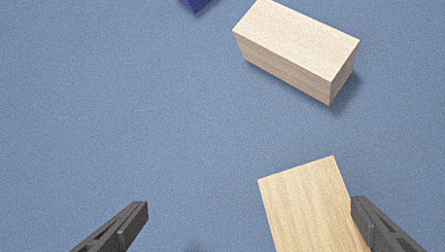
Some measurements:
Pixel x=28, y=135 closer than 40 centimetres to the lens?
Yes

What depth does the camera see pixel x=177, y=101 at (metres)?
0.21 metres

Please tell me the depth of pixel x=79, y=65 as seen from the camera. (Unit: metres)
0.25 metres

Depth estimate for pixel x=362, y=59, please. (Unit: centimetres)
18 centimetres

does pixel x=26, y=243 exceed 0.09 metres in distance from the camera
Yes

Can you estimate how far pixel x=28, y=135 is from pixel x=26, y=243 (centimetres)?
7 centimetres

